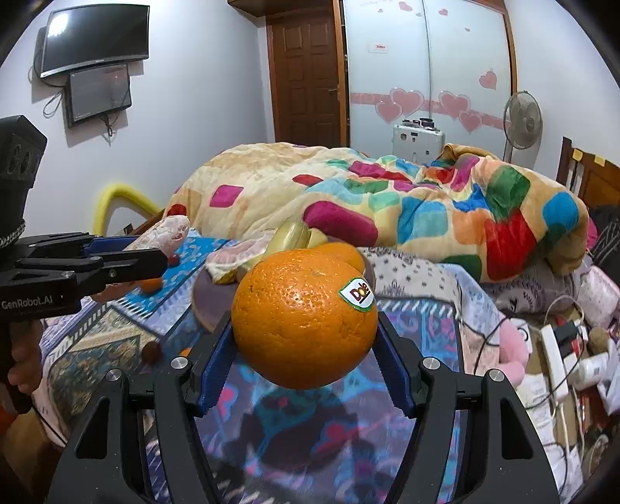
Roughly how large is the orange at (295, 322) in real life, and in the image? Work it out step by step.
True size: about 6.1 cm
Endpoints: (246, 360), (360, 275)
Size in the image = sqrt((360 - 246)^2 + (360 - 275)^2) = 142 px
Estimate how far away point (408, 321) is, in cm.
20.7
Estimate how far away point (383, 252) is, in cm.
29.3
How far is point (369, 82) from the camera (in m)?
1.509
